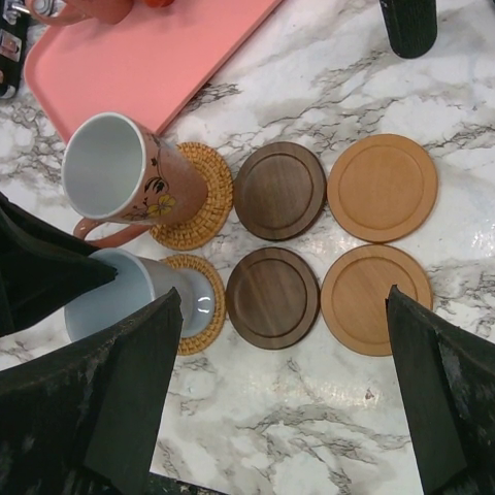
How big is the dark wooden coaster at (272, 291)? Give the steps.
True size: about 8.8 cm
Opposite edges: (272, 248), (272, 349)
Size in the image = 349 - 248 = 101 px
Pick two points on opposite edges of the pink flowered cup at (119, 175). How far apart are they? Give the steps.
True size: about 9.2 cm
Opposite edges: (67, 196), (180, 153)
Size in the image = sqrt((180 - 67)^2 + (196 - 153)^2) = 121 px
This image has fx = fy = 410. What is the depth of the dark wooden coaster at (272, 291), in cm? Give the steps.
Distance = focal length * true size / size in the image = 410 * 8.8 / 101 = 35.7 cm
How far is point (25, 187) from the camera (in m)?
0.487
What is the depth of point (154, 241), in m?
0.414
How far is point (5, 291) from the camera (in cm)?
24.4
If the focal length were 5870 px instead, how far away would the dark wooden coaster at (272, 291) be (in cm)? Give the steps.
Distance = focal length * true size / size in the image = 5870 * 8.8 / 101 = 511.4 cm
